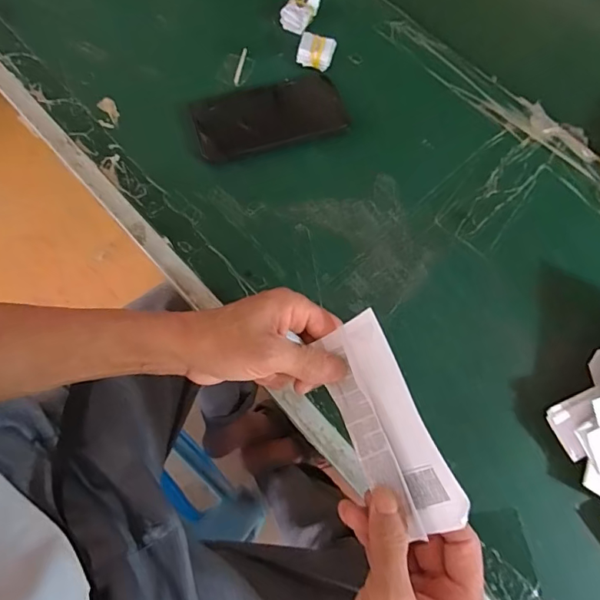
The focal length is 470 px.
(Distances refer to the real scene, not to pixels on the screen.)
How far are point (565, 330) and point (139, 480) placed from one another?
1.392ft

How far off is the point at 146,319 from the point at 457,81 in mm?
433

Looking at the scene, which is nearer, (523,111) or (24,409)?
(24,409)

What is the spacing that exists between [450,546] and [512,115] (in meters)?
0.430

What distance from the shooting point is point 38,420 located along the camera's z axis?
0.444 meters

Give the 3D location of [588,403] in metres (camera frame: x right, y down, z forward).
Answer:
(0.229, 0.081, 0.392)

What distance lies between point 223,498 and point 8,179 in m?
0.968

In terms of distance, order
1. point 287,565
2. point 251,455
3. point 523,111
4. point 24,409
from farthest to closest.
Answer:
point 251,455 > point 287,565 > point 523,111 > point 24,409

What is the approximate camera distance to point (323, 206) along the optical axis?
17.96 inches

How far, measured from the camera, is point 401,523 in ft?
1.012

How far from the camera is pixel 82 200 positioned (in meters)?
1.119

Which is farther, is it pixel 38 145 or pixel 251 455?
pixel 38 145

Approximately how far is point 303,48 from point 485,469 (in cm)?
44.7

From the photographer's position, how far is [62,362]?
13.43 inches

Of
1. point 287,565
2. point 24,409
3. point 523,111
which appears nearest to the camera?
point 24,409

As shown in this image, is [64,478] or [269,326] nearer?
[269,326]

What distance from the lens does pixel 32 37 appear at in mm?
491

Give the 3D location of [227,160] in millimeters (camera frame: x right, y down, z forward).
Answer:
(-76, -144, 465)

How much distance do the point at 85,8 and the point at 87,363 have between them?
420mm

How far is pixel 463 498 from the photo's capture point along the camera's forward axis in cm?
29.7

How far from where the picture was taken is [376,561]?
0.983 ft

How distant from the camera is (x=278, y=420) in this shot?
1022 millimetres

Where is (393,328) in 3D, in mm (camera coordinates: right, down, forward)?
(83, 23, 427)
